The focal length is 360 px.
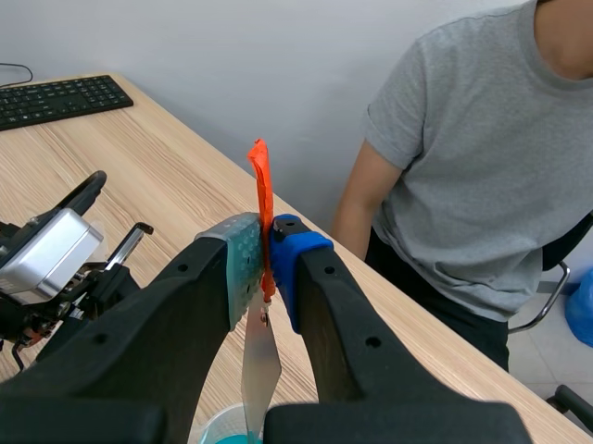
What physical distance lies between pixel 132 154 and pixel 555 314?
178.3 cm

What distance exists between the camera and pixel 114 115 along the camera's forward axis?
2.322ft

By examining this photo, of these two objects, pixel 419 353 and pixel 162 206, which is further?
pixel 162 206

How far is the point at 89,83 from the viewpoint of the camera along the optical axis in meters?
0.737

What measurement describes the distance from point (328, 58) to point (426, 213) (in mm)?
433

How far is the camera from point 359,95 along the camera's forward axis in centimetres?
92.1

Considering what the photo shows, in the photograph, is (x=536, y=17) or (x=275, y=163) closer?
(x=536, y=17)

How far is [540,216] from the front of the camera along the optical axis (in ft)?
2.094

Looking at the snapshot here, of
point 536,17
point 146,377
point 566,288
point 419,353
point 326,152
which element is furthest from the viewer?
point 566,288

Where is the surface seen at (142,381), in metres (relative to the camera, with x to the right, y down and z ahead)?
(-0.030, 0.030, 0.067)

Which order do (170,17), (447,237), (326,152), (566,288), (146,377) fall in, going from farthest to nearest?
(566,288), (326,152), (170,17), (447,237), (146,377)

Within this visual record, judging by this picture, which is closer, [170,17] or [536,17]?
[536,17]

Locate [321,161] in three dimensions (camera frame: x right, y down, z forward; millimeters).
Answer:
(58, -171, 1049)

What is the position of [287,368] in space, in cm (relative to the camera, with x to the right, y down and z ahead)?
(-1.6, 16.9, 41.3)

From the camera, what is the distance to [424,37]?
0.630 m

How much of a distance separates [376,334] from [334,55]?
2.897 ft

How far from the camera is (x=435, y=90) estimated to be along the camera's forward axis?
611mm

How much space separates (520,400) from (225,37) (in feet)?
2.788

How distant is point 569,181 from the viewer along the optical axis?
1.951 feet

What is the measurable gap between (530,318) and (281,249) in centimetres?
162.9

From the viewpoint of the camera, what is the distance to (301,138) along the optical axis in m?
0.990

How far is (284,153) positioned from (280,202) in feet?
1.414

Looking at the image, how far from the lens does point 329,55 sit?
846 millimetres
